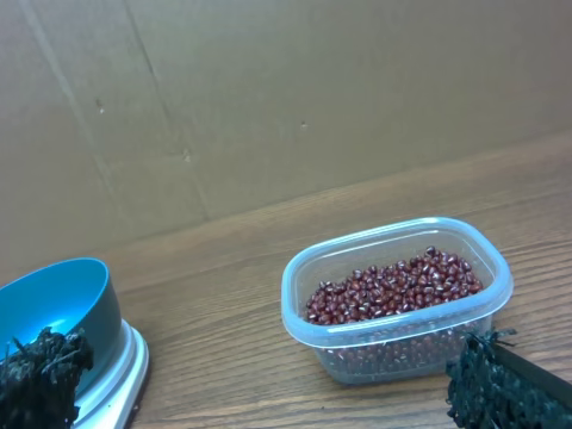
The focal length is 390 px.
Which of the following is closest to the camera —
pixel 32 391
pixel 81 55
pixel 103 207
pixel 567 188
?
pixel 32 391

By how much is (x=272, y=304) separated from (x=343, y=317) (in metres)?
0.122

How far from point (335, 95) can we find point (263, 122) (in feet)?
0.372

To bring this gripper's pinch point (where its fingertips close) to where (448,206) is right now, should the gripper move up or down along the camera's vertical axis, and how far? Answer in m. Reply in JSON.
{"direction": "up", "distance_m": 0.044}

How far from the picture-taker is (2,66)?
555mm

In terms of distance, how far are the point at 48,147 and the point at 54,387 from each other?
638 millimetres

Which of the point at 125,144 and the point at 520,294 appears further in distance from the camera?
the point at 125,144

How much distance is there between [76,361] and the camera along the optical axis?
0.092 m

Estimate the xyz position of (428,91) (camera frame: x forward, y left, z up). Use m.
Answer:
(0.571, -0.208, 0.181)

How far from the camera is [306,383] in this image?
31.1 cm

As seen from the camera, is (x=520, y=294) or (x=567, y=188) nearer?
(x=520, y=294)

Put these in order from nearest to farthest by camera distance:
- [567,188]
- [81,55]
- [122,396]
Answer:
[122,396] < [567,188] < [81,55]

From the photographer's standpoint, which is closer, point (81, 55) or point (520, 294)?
point (520, 294)

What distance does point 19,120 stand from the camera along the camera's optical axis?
0.589 meters

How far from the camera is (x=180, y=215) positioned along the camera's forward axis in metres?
0.657

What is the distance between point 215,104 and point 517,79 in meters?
0.442

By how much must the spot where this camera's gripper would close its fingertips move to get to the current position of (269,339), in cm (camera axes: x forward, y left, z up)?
(27.2, 1.2, -8.4)

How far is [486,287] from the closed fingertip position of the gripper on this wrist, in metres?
0.233

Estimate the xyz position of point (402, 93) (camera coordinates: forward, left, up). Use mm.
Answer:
(572, -170, 178)

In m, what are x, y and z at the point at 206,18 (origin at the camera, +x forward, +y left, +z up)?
(0.530, 0.110, 0.273)

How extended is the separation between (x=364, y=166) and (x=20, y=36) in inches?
21.37

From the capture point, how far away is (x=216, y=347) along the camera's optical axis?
0.377 m

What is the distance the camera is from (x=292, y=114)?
0.586 m

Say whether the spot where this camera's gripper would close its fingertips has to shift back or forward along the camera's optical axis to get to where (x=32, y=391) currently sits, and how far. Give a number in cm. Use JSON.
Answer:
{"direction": "back", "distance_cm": 2.0}

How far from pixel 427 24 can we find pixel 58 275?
0.557 m

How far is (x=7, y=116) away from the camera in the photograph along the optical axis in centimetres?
58.5

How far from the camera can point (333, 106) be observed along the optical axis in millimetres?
580
